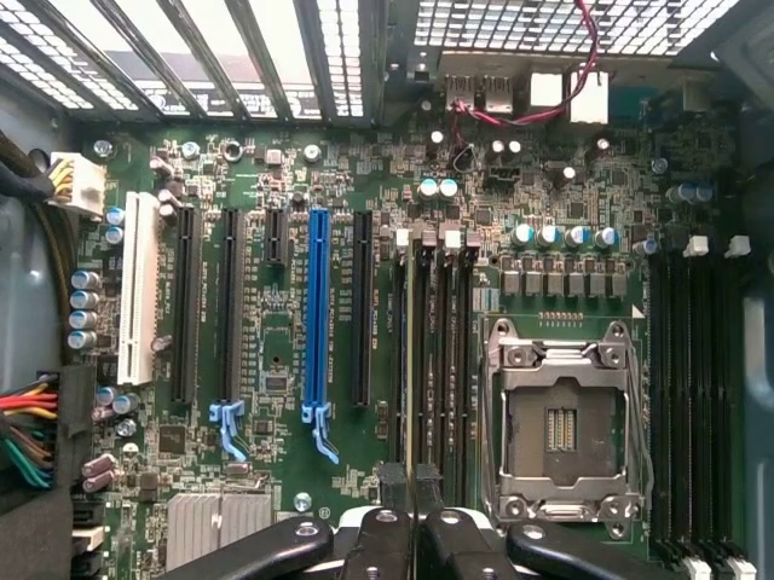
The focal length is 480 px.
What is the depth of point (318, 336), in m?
0.219
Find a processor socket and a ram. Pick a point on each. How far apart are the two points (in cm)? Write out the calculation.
Processor socket: pixel (562, 423), depth ~ 22.5 cm
Ram: pixel (409, 352), depth ~ 22.3 cm
Difference across the image ~ 8.1 cm
Depth difference = 22.5 - 22.3 = 0.2 cm
Distance = sqrt(difference across the image**2 + depth difference**2) = sqrt(8.1**2 + 0.2**2) = 8.1 cm
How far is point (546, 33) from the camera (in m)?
0.186
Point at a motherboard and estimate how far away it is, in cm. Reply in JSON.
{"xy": [272, 326], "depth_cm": 22.6}
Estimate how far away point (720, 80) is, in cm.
21.5
